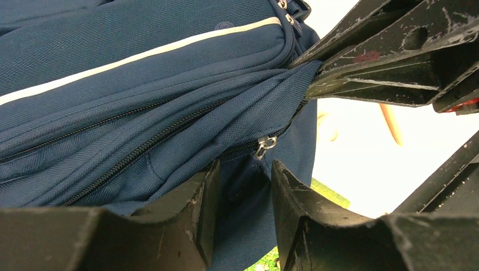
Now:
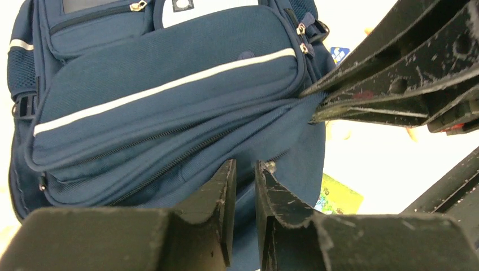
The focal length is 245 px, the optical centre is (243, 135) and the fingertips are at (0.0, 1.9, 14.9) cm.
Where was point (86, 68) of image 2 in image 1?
[24, 42]
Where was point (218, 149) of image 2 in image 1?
[197, 131]
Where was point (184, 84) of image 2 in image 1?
[149, 57]
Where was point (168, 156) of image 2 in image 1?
[130, 142]
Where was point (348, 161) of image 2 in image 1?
[335, 164]
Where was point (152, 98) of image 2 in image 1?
[109, 74]
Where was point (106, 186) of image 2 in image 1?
[47, 186]
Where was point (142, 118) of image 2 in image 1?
[96, 98]
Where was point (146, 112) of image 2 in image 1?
[101, 91]
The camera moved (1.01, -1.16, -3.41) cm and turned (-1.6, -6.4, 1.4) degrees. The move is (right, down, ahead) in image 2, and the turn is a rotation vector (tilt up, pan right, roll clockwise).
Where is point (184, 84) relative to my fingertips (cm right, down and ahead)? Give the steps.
Match in image 1: (149, 57)
Lens distortion: small
Corrected for the turn = (149, 57) rotated by (1.6, 6.4, -1.4) degrees = (177, 54)
Shift in y = 54 - 84 = -30 px
Pixels from centre = 54 - 135 = -81 px
Depth = (focal length * move down - pixels from centre * move ahead) / shift = (245 * (-1.16) - (-81) * (-3.41)) / (-30) = (-284.2 - 276.21) / (-30) = -560.41 / (-30) = 18.7 cm
Right of the camera = (x - centre x) * depth / focal length = (184 - 243) * 18.7 / 245 = -4.5 cm
Down from the camera = (y - centre y) * depth / focal length = (84 - 135) * 18.7 / 245 = -3.9 cm
From the fingertips = (right, down, depth) - fingertips = (-4.5, -3.9, 18.7) - (0.0, 1.9, 14.9) = (-4.5, -5.8, 3.8) cm
Is that point where the fingertips would close? no
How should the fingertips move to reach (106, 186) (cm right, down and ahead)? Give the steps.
Match in image 1: (47, 186)
Lens distortion: small
Corrected for the turn = (47, 186) rotated by (1.6, 6.4, -1.4) degrees = (90, 179)
Shift in x = 90 - 106 = -16 px
Pixels from centre = 90 - 243 = -153 px
Depth = (focal length * move right - pixels from centre * move ahead) / shift = (245 * 1.01 - (-153) * (-3.41)) / (-16) = (247.45 - 521.73) / (-16) = -274.28 / (-16) = 17.1 cm
Right of the camera = (x - centre x) * depth / focal length = (106 - 243) * 17.1 / 245 = -9.6 cm
Down from the camera = (y - centre y) * depth / focal length = (186 - 135) * 17.1 / 245 = 3.6 cm
From the fingertips = (right, down, depth) - fingertips = (-9.6, 3.6, 17.1) - (0.0, 1.9, 14.9) = (-9.6, 1.7, 2.2) cm
Is that point where the fingertips would close? no
